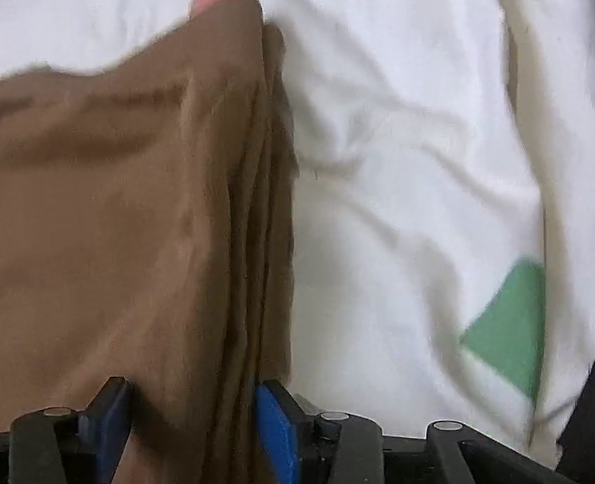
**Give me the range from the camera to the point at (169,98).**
Looks like 7.9 inches.

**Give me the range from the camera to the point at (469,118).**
Looks like 6.9 inches.

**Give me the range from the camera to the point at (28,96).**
Looks like 8.9 inches.

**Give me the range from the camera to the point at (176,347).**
Looks like 5.5 inches.

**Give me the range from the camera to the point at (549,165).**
Looks like 6.2 inches.

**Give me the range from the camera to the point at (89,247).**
Looks like 7.4 inches.

